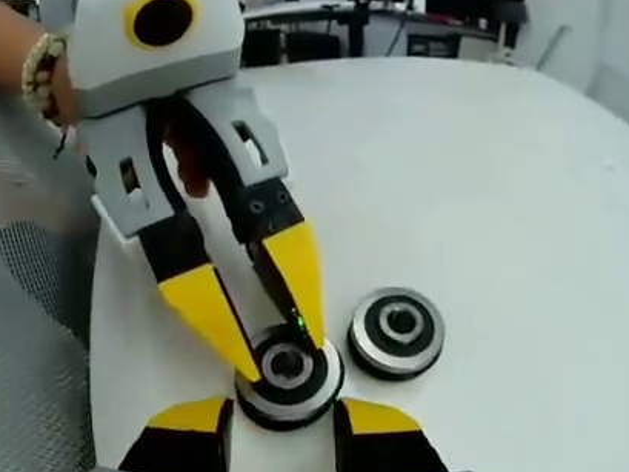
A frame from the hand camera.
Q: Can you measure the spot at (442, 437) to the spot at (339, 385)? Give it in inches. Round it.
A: 2
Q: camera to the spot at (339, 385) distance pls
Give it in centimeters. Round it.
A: 12
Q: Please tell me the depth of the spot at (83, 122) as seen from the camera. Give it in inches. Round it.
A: 4
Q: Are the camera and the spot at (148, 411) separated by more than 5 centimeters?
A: yes
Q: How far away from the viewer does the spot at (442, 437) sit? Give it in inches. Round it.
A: 4
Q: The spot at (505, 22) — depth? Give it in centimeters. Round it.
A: 166
